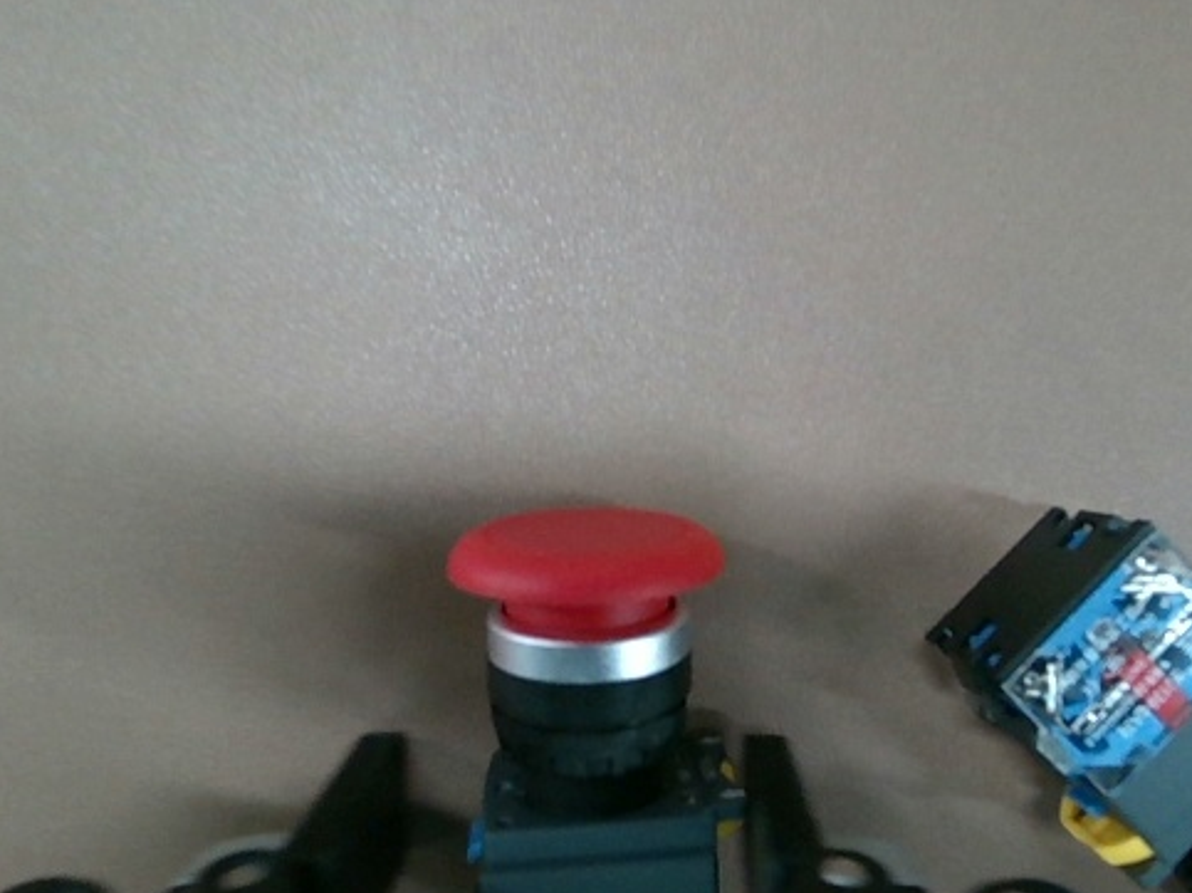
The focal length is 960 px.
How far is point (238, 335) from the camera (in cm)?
14.7
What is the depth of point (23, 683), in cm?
14.5
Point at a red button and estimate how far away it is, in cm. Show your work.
Position in the image: (602, 572)
Opposite edges: (448, 573), (715, 573)
Span in the image = 715 - 448 = 267 px
Physical span ≈ 3.6 cm
Distance from the camera = focal length * physical span / span in the image = 960 * 3.6 / 267 = 12.9 cm
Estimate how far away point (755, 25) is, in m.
0.154
